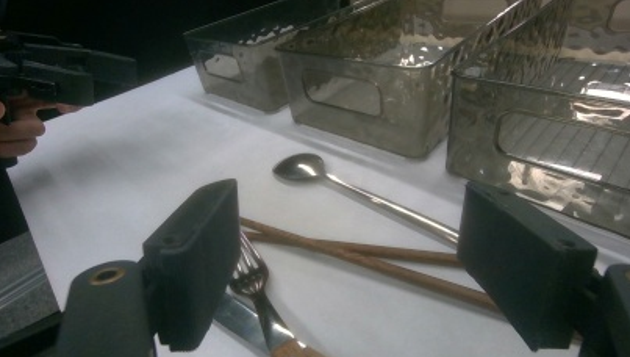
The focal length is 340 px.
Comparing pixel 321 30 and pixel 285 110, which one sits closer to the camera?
pixel 321 30

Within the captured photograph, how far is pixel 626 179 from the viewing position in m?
0.169

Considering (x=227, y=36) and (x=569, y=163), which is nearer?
(x=569, y=163)

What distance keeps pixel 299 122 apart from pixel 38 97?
0.689 feet

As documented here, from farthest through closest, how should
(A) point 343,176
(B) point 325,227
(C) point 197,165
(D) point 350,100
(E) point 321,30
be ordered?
1. (E) point 321,30
2. (C) point 197,165
3. (D) point 350,100
4. (A) point 343,176
5. (B) point 325,227

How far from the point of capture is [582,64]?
35.7 cm

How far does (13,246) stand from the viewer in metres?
1.264

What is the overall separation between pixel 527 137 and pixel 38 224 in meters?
0.367

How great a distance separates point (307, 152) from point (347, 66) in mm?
85

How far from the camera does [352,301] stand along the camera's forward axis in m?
0.181

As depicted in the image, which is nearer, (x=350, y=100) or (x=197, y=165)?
(x=350, y=100)

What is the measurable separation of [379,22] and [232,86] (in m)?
0.204

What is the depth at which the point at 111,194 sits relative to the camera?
0.300 m

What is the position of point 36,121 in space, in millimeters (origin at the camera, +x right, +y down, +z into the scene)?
(-247, -51, 302)

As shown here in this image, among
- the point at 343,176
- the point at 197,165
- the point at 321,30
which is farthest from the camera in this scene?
the point at 321,30

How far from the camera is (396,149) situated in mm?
274

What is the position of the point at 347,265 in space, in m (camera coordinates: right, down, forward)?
(0.019, 0.051, 0.201)

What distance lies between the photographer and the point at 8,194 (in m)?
1.103

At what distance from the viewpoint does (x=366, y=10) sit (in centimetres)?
40.8

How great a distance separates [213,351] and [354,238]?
0.101 metres

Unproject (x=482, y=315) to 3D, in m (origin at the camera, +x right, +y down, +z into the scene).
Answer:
(0.082, 0.067, 0.164)

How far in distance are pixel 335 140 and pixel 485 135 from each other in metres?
0.137

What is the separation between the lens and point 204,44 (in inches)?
15.63
